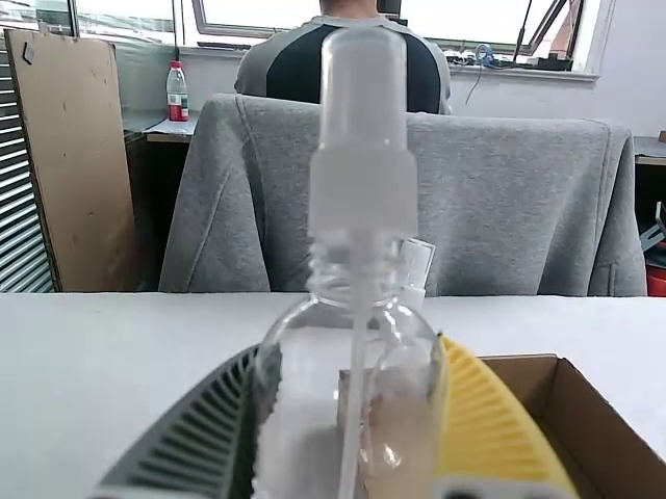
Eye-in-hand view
what is distance of the cardboard box at x=567, y=399 to the camera
Give it in centimeters. -> 30.1 cm
Measure how far point x=374, y=259 and the cardboard box at x=567, y=399 are from each other. Give it in centimeters. -> 26.4 cm
Check whether the distance from the camera to point x=103, y=306 is below 80 cm. (yes/no) -> yes
Which object, point x=152, y=71 or point x=299, y=147, has more distance to the camera? -> point x=152, y=71
So which is further, point x=374, y=259 or point x=456, y=188? -> point x=456, y=188
Need to know if point x=532, y=197 is further from the camera than point x=47, y=167. (yes/no) -> no
